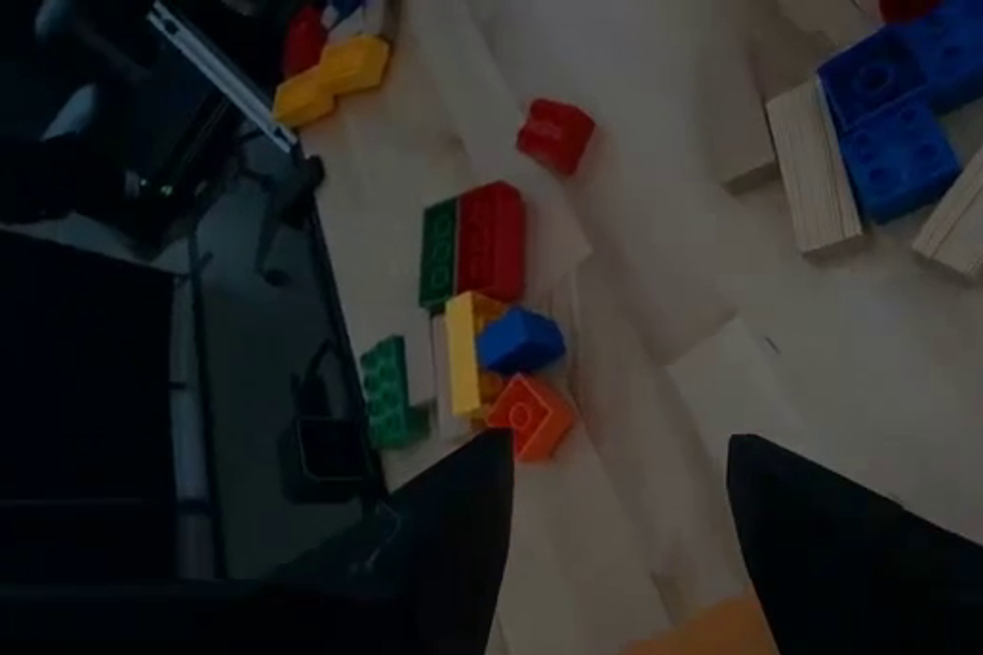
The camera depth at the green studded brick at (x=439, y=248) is thirty-seven centimetres.
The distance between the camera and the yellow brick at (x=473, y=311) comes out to thirty-three centimetres.
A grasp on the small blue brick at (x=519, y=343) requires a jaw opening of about four centimetres.
